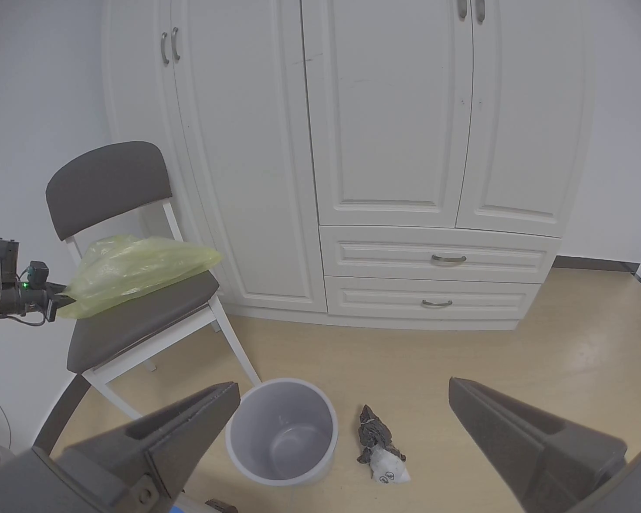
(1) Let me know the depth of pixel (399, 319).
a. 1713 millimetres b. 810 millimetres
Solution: b. 810 millimetres
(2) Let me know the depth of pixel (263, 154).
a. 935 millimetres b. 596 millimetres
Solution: b. 596 millimetres
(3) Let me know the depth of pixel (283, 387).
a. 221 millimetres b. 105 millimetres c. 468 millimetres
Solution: c. 468 millimetres
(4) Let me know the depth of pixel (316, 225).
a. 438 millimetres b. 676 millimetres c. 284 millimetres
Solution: b. 676 millimetres
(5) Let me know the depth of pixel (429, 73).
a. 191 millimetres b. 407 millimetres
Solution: b. 407 millimetres
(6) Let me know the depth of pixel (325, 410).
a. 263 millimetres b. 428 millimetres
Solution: b. 428 millimetres
